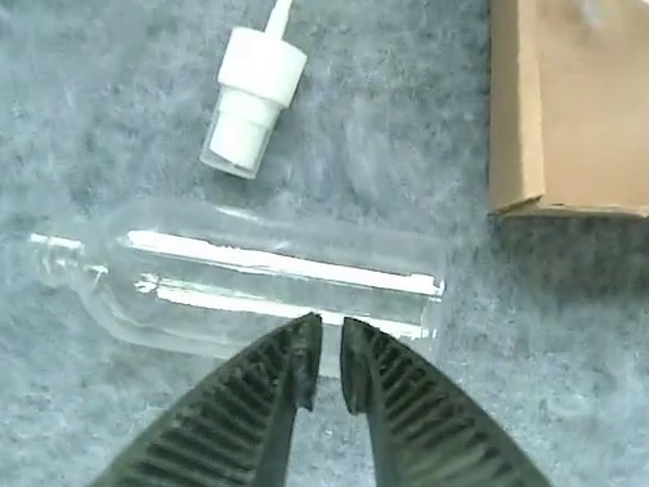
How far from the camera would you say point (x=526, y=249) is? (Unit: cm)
17.5 centimetres
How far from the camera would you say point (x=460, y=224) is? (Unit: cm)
17.7 centimetres
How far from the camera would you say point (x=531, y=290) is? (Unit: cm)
17.5 centimetres
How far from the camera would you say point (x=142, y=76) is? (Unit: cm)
18.8 centimetres
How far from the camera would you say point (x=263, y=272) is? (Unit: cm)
18.3 centimetres
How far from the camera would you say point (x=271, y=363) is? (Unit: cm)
11.3 centimetres
